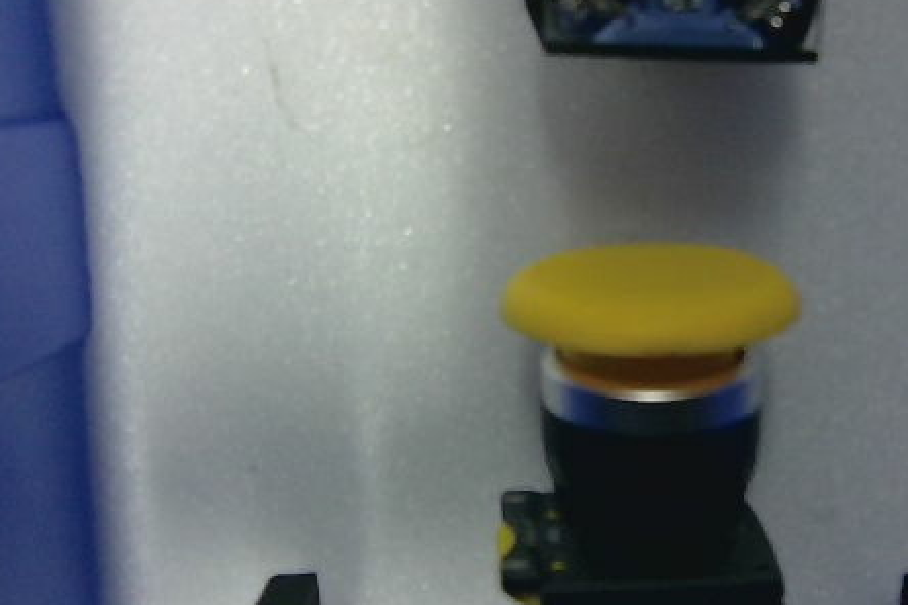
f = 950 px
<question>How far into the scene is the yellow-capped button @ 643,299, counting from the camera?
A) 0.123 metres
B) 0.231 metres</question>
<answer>A</answer>
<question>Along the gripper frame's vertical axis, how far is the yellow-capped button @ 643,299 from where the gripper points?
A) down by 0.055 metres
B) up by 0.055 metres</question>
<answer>B</answer>
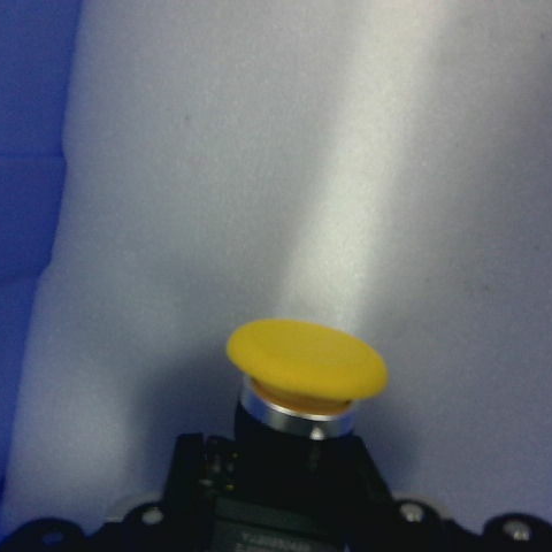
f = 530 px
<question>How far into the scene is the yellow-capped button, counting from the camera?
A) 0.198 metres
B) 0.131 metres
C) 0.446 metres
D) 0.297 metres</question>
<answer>B</answer>
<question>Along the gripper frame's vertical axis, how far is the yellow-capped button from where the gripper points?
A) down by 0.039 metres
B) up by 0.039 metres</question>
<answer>B</answer>
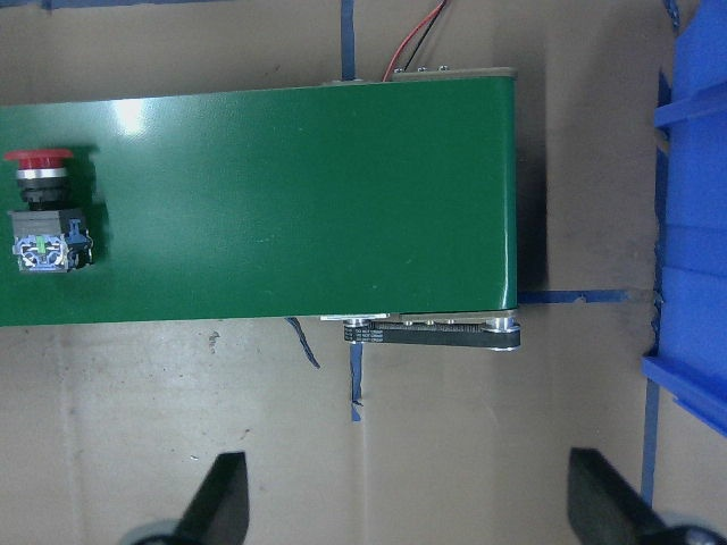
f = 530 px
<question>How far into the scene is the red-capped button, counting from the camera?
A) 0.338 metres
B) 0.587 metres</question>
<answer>A</answer>
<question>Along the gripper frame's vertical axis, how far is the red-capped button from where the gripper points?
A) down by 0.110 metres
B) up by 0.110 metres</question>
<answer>B</answer>
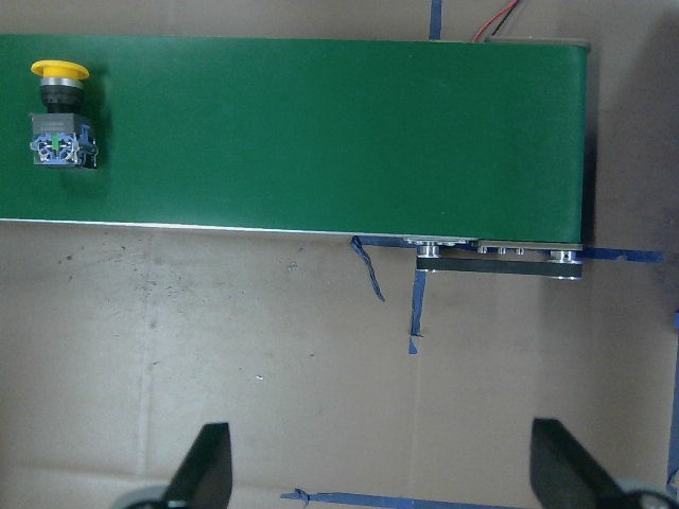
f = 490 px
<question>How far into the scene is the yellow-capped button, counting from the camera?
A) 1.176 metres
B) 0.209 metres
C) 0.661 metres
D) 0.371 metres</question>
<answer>D</answer>
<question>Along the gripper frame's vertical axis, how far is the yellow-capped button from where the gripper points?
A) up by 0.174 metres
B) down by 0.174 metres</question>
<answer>A</answer>
